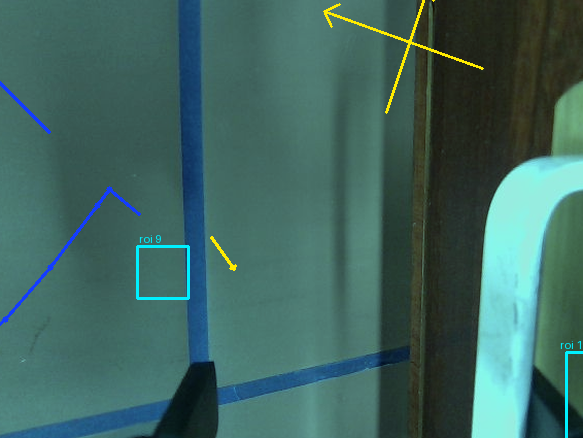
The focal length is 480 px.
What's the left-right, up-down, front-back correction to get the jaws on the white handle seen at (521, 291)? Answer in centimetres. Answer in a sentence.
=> Seen from the gripper's frame, the fingertips reach the white handle seen at (521, 291) by moving 4 centimeters right, 4 centimeters up and 3 centimeters back.
